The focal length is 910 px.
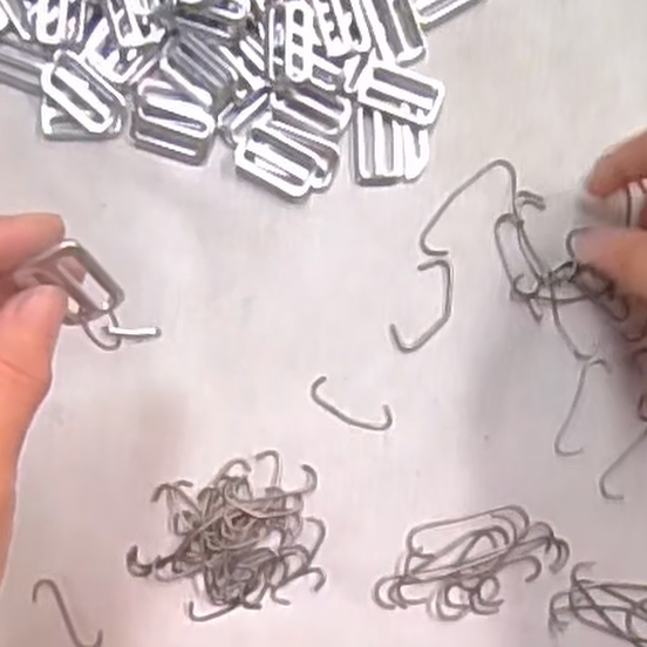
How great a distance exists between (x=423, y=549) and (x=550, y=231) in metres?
0.137

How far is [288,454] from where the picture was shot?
36.3cm

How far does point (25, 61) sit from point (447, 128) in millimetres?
176

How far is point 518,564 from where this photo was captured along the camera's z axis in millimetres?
356

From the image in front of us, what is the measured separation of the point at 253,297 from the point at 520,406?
0.383 ft

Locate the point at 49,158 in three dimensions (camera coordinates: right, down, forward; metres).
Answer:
(-0.113, -0.067, 0.384)

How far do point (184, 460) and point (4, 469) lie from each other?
15.2cm

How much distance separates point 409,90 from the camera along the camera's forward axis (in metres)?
0.383

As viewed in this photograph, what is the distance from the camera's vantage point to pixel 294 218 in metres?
0.378

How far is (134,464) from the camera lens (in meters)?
0.360

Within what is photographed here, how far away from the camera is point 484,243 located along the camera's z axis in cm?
37.5

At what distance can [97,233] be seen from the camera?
0.379 meters

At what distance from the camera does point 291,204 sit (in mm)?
379

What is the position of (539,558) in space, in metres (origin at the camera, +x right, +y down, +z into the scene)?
(0.086, 0.094, 0.356)

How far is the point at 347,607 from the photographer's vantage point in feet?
1.160

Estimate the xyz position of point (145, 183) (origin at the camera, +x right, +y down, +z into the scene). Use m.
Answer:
(-0.073, -0.057, 0.382)

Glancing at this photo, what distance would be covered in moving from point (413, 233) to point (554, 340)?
72 millimetres
